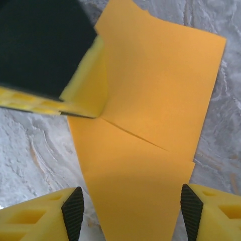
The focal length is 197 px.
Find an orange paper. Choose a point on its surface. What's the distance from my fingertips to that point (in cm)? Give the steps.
Where the fingertips would meet: at (131, 194), depth ≈ 9.3 cm
Orange paper: at (154, 100), depth ≈ 13.9 cm
Forward = object depth - fingertip depth = 13.9 - 9.3 = 4.6 cm
Right of the fingertips ≈ 1.6 cm
Down from the fingertips ≈ -5.0 cm
Straight-line distance = sqrt(forward^2 + right^2 + down^2) = sqrt(4.6^2 + 1.6^2 + (-5.0)^2) = 7.0 cm
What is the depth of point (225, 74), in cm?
14.4
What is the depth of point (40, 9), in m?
0.07
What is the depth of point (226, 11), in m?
0.16
